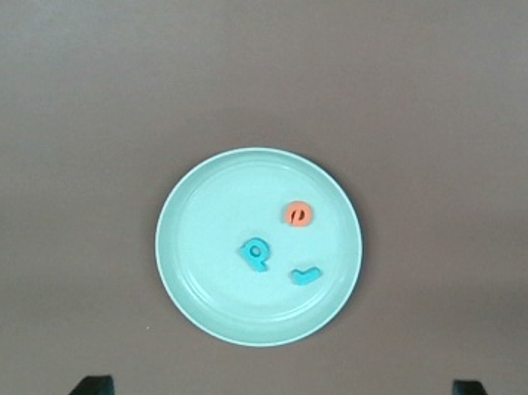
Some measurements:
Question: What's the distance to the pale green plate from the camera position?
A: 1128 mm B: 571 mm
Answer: B

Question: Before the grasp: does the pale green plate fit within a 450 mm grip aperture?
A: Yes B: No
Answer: A

